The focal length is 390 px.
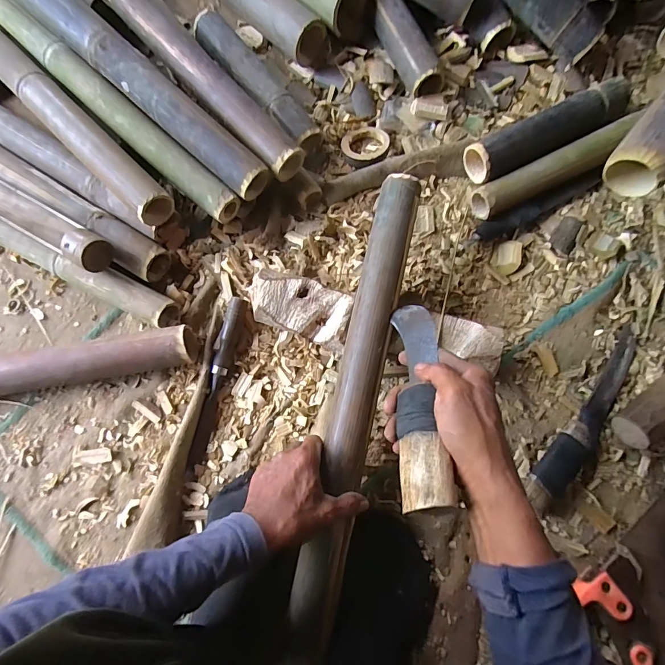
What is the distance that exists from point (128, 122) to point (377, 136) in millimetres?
359

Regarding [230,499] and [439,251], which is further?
[439,251]

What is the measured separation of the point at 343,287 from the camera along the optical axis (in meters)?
0.571

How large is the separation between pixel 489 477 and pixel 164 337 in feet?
1.323

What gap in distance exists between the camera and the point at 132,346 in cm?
49.3

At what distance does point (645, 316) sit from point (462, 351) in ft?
0.917

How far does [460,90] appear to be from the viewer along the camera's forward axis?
622mm

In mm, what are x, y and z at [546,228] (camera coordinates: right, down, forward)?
(319, -154, 578)

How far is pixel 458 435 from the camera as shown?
313mm

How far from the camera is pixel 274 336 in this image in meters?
0.552

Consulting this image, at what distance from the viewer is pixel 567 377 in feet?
1.730

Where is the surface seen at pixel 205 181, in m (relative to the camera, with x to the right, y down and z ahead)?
(-0.169, -0.200, 0.517)

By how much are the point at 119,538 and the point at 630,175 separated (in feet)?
2.468

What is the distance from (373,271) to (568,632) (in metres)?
0.365

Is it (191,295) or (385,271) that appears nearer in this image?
(385,271)

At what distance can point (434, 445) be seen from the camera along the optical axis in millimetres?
329

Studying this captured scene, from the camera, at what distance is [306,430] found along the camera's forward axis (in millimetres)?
525

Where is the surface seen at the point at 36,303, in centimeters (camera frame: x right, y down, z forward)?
(-43.4, -4.3, 57.0)

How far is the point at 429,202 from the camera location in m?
0.593

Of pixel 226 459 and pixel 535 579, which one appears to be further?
pixel 226 459

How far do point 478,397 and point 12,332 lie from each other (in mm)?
635

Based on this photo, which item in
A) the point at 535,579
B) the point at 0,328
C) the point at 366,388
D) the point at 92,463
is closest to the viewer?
the point at 535,579

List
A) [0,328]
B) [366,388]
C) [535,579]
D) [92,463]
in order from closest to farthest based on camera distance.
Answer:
[535,579]
[366,388]
[92,463]
[0,328]
